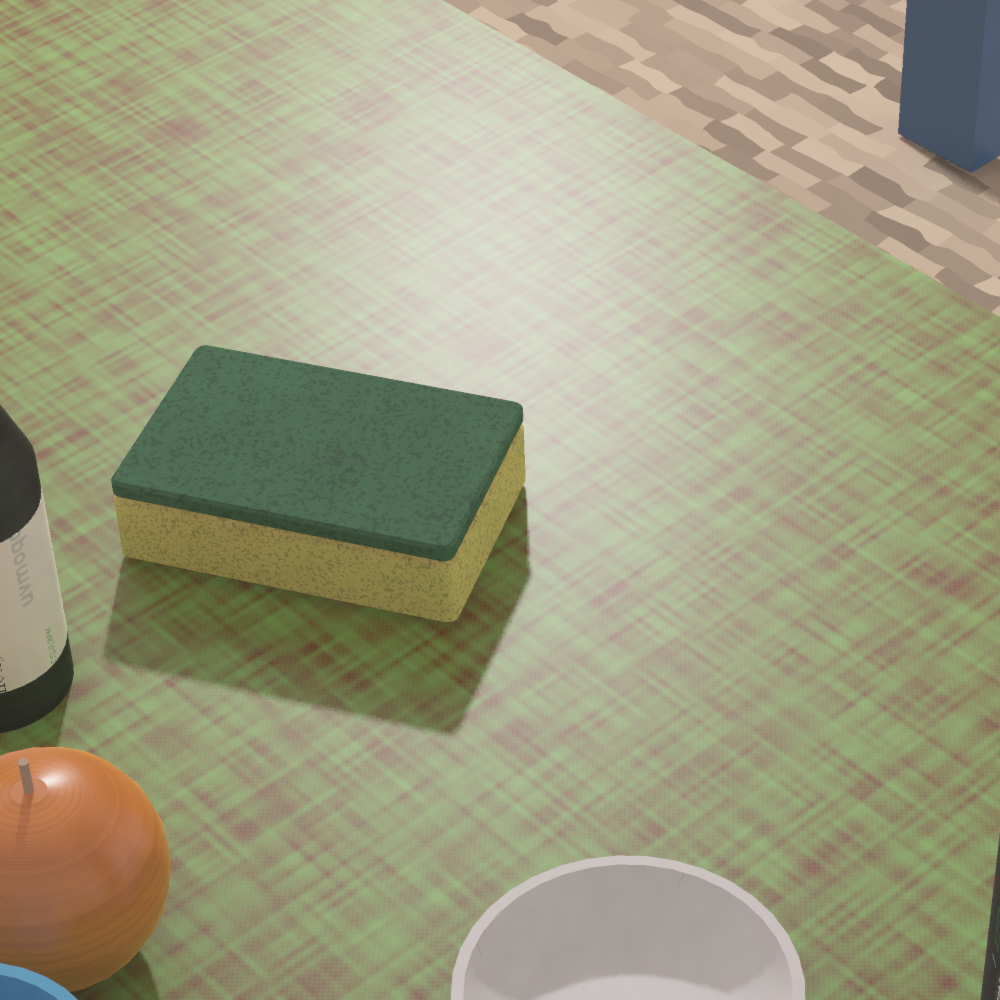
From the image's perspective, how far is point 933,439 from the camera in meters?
0.880

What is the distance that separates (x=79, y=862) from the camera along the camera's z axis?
27.39 inches

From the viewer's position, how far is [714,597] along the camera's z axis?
83.1cm

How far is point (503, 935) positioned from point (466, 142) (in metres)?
0.369

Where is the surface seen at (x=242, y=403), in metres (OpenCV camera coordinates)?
(-0.076, -0.028, 0.856)

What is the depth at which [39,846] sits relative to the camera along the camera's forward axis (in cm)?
69.5

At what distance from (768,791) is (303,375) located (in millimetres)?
195

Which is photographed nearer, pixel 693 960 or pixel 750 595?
pixel 693 960

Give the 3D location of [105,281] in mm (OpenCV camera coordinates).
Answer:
(-129, -72, 954)

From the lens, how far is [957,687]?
0.800m

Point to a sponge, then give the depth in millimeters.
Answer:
(322, 482), 828 millimeters

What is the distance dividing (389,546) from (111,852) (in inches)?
5.75

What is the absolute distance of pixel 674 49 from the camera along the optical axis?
227.0 cm

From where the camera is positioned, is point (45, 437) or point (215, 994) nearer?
point (215, 994)

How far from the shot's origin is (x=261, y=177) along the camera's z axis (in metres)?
0.996

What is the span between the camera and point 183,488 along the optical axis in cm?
82.8

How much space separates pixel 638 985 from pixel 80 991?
0.140 metres
